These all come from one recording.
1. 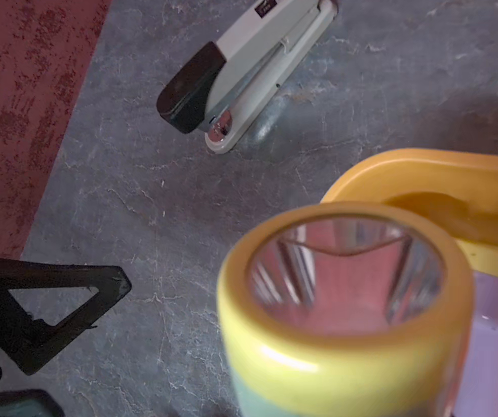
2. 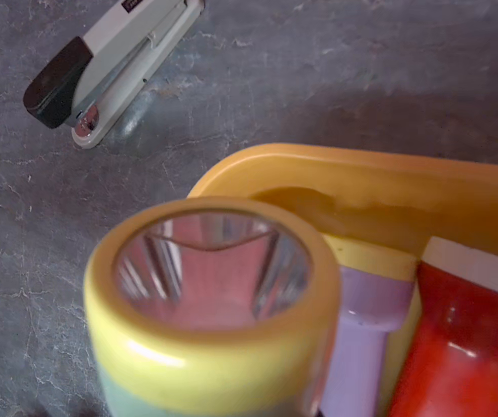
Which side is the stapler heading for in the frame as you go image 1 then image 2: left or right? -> left
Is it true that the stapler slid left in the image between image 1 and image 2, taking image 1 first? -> yes
